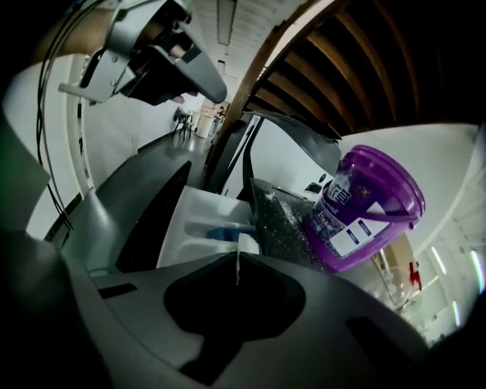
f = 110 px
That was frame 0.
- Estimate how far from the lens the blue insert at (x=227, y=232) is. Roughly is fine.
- Roughly 19 centimeters.
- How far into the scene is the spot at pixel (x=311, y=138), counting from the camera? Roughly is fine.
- Roughly 37 centimeters.
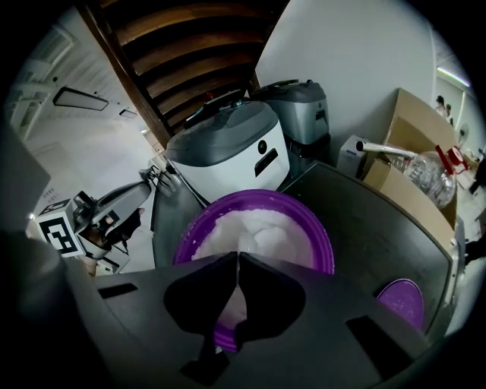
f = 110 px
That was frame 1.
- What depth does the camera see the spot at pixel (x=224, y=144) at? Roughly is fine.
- Roughly 33 centimeters.
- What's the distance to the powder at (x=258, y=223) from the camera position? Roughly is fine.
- Roughly 16 centimeters.
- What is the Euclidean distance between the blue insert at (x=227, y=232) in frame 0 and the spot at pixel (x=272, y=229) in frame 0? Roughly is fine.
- Roughly 8 centimeters.
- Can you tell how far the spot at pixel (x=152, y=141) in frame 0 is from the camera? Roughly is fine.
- Roughly 174 centimeters.
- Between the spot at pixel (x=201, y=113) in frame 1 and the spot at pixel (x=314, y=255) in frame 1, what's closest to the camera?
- The spot at pixel (x=314, y=255) in frame 1.
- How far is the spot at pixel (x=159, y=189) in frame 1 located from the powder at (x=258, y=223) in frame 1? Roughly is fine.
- Roughly 357 centimeters.
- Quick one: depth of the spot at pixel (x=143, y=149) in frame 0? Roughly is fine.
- Roughly 156 centimeters.
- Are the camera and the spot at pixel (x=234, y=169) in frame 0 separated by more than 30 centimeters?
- Yes.
